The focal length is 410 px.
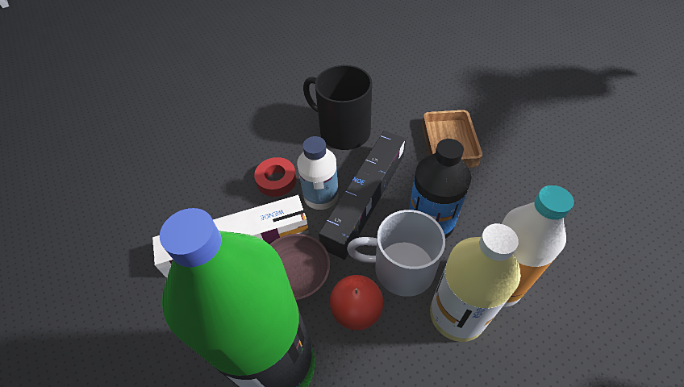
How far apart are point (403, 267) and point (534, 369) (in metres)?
0.192

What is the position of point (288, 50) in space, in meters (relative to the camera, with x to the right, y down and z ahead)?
(-0.110, -0.294, 0.839)

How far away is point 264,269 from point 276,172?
15.27 inches

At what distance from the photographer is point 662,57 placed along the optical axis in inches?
30.77

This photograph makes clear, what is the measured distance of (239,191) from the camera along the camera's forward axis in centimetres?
63.2

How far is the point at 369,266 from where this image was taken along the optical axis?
551 millimetres

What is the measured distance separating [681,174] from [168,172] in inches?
31.35

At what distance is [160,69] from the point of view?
0.817 meters

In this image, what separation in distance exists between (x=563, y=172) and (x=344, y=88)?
1.212 ft

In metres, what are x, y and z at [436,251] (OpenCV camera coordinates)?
(0.120, 0.073, 0.515)

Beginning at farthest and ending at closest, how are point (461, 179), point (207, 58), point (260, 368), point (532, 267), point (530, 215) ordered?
point (207, 58) → point (461, 179) → point (532, 267) → point (530, 215) → point (260, 368)

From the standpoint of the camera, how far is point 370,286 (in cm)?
47.7

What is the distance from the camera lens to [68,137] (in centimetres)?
71.5

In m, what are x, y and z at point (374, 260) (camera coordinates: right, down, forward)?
(0.042, 0.086, 0.530)

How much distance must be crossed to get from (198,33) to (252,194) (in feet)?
1.536

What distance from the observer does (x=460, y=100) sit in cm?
73.3

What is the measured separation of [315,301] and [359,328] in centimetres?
7.7

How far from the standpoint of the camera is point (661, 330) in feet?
1.603

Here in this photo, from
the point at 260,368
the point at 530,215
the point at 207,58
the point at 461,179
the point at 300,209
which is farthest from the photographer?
the point at 207,58

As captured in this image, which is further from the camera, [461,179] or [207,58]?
[207,58]

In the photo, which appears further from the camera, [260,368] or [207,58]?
[207,58]

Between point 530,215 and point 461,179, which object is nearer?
point 530,215

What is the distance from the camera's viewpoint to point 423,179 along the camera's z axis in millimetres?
488
